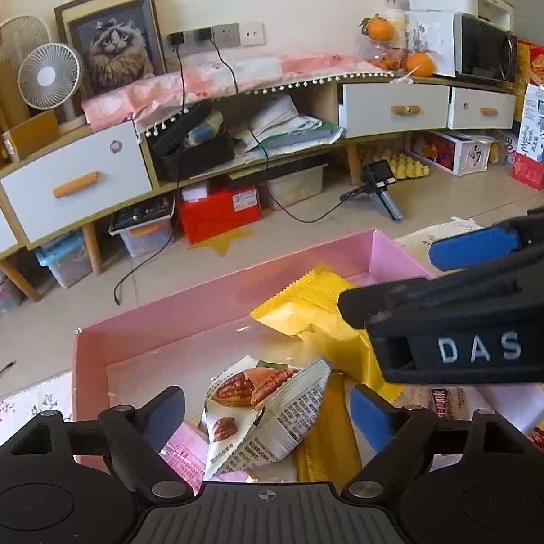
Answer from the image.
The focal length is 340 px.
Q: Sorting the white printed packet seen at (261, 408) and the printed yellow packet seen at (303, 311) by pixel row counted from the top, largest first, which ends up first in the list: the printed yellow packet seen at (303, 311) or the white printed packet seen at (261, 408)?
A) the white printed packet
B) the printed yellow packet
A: A) the white printed packet
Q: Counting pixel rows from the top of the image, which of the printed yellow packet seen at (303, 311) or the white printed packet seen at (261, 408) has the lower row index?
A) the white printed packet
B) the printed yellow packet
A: B) the printed yellow packet
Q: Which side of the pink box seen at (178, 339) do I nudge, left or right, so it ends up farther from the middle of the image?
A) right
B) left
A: A) right
